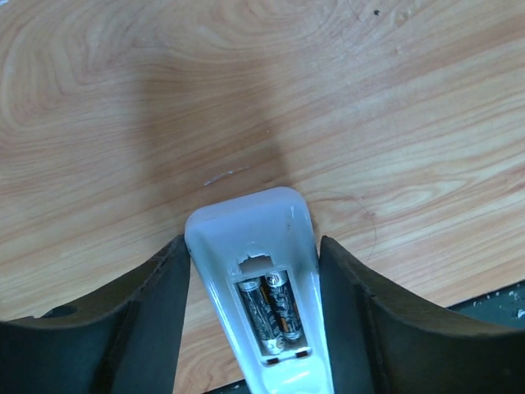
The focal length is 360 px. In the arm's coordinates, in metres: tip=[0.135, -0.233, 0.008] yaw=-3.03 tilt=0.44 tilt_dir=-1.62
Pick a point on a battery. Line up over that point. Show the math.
Battery: at (276, 278)
Going straight down, the gripper lands at: (254, 241)
Offset right in the picture ≈ 0.007 m
Offset up in the picture ≈ -0.006 m
Picture right, in the arm's axes = (cos(yaw), sin(yaw)) = (cos(-3.03), sin(-3.03)) = (-0.994, -0.111)
Picture up, in the arm's axes = (-sin(yaw), cos(yaw)) = (0.111, -0.994)
Move = offset right × picture right + offset up × picture up = 0.007 × (-0.994, -0.111) + (-0.006) × (0.111, -0.994) = (-0.008, 0.005) m
New position = tip + move = (0.135, -0.233) + (-0.008, 0.005) = (0.127, -0.228) m
Distance to move = √((-0.008)² + 0.005²) = 0.009 m
Lined up before the move (within 0.02 m)? 0.009 < 0.02, so yes
